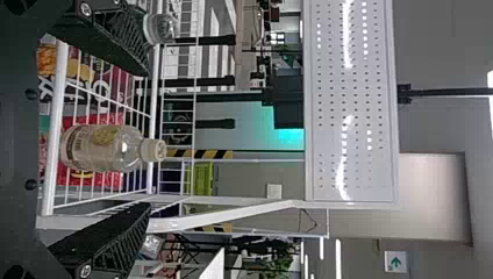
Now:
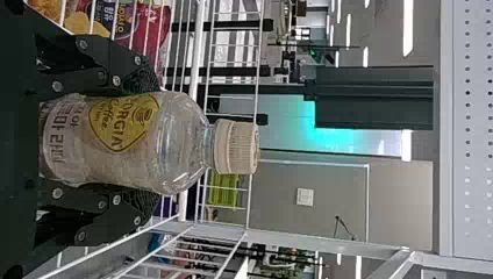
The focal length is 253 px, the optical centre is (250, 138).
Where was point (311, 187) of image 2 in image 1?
[279, 183]
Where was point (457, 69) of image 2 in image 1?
[314, 88]
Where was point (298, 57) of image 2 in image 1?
[273, 61]
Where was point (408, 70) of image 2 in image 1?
hidden
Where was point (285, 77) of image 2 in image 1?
[261, 81]
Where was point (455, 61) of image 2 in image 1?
[313, 83]
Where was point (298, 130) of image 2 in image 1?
[262, 132]
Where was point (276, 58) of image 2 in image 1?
[251, 63]
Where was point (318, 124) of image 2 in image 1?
[276, 126]
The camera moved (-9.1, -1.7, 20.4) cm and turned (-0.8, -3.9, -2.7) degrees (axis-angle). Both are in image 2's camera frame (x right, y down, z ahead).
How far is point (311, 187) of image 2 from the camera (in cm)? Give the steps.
Same point in image 1: (279, 183)
Lens distortion: small
Without the rotation = (279, 183) rotated by (0.8, 3.9, 2.7) degrees = (294, 182)
Disparity in x = 294 - 311 = -17 px
Pixels from centre = 294 - 250 = 44 px
Depth = (focal length × move right - pixels from centre × move ahead) / disparity = (253 × (-9.1) - 44 × 20.4) / (-17) = (-2302.3 - 897.6) / (-17) = -3199.9 / (-17) = 188.2 cm
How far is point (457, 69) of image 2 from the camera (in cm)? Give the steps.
Same point in image 1: (314, 88)
Lens distortion: small
Without the rotation = (314, 88) rotated by (0.8, 3.9, 2.7) degrees = (335, 87)
Disparity in x = 335 - 457 = -122 px
Pixels from centre = 335 - 250 = 85 px
Depth = (focal length × move right - pixels from centre × move ahead) / disparity = (253 × (-9.1) - 85 × 20.4) / (-122) = (-2302.3 - 1734) / (-122) = -4036.3 / (-122) = 33.1 cm
